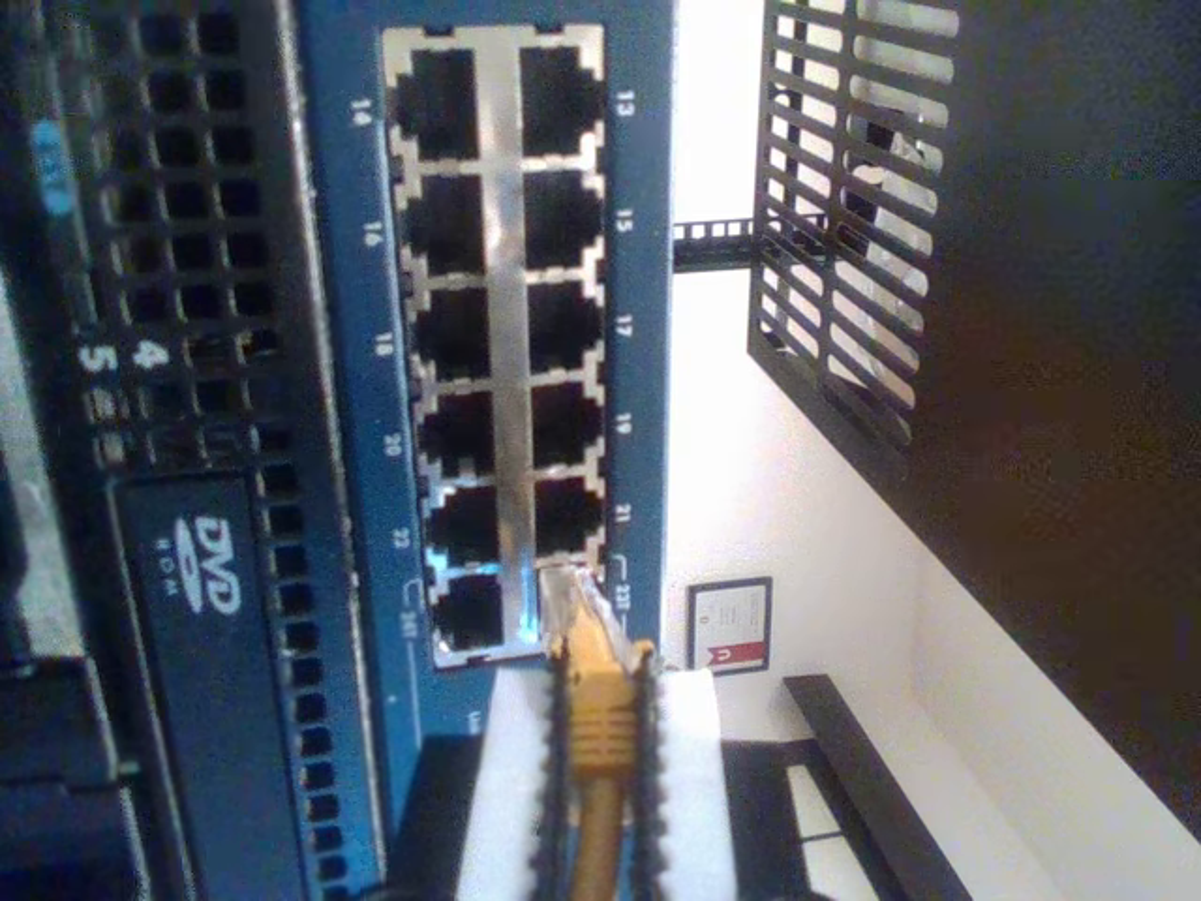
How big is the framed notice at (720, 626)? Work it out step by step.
True size: about 28.6 cm
Endpoints: (687, 626), (770, 626)
Apparent size = 770 - 687 = 83 px
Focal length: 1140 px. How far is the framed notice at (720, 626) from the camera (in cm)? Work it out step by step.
Distance = focal length * true size / apparent size = 1140 * 28.6 / 83 = 392.8 cm
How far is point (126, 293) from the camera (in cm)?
12.5
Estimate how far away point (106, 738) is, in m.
0.145
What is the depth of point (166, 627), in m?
0.142
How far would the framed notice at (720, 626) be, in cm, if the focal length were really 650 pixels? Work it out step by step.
Distance = focal length * true size / apparent size = 650 * 28.6 / 83 = 224.0 cm
